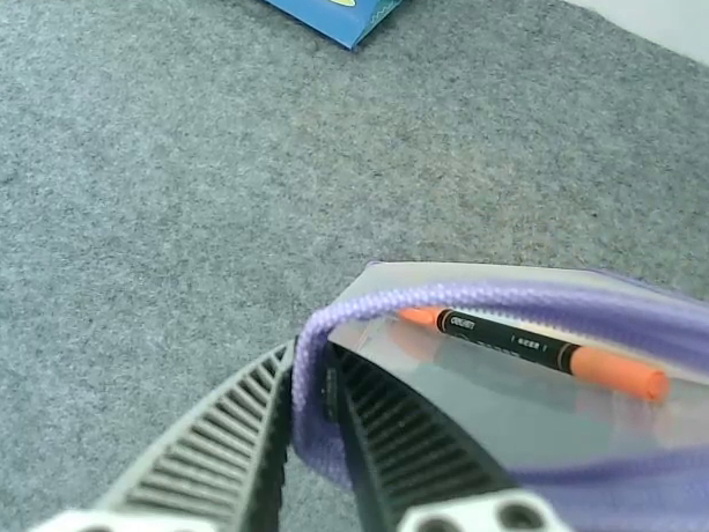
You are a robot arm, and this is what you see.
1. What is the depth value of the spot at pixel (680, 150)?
Approx. 36.5 centimetres
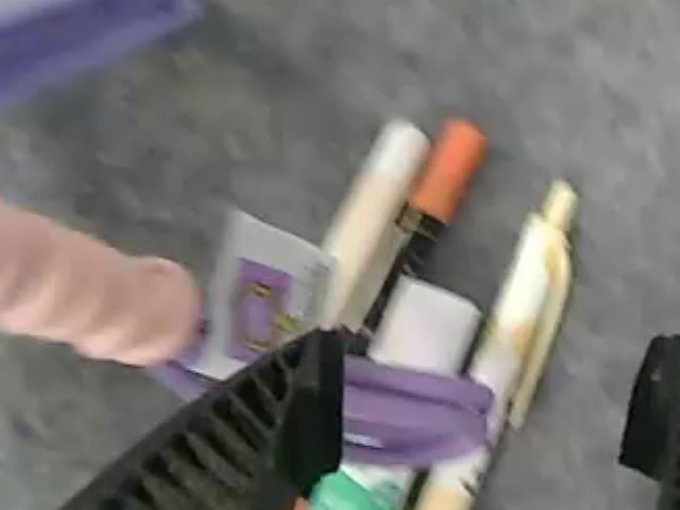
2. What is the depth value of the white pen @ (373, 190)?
Approx. 23.6 centimetres
